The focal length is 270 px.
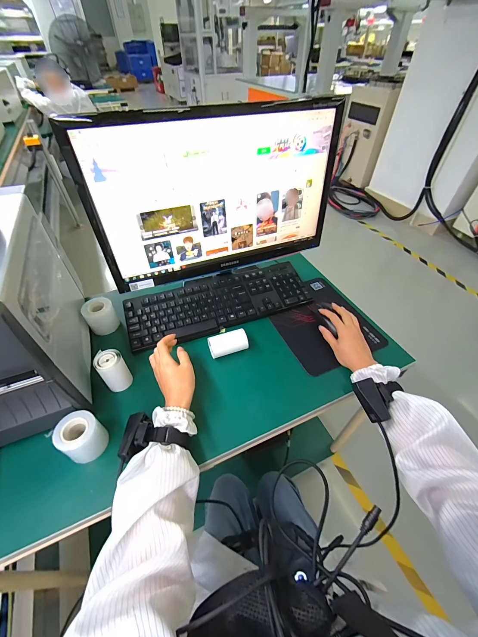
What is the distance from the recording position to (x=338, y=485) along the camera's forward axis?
1006mm

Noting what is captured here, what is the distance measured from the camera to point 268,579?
0.952ft

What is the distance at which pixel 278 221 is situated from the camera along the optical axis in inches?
24.56

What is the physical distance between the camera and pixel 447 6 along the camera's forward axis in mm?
1478

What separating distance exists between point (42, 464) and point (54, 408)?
0.10 m

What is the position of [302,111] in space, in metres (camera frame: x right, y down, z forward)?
(0.116, -0.377, 0.488)

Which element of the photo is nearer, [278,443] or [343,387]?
[343,387]

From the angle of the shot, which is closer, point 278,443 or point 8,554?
point 8,554

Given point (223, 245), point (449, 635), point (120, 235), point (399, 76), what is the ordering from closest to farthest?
point (449, 635)
point (120, 235)
point (223, 245)
point (399, 76)

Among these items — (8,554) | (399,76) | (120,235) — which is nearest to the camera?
(8,554)

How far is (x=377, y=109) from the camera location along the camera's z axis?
2.08m

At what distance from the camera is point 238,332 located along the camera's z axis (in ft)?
1.83

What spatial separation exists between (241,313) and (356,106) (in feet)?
8.37

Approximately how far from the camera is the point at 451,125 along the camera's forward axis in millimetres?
1659

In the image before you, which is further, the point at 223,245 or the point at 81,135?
the point at 223,245

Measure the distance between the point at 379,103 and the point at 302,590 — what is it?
9.268 feet

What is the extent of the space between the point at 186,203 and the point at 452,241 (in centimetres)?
219.7

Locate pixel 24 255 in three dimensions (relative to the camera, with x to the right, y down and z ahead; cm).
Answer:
(-31.9, -9.4, 39.8)

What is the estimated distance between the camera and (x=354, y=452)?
41.41 inches

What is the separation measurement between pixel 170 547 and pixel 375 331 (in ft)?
1.77

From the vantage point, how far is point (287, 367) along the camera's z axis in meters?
0.55

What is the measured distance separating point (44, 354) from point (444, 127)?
2411 mm

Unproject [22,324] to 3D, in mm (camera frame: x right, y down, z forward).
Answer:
(-268, 8, 331)
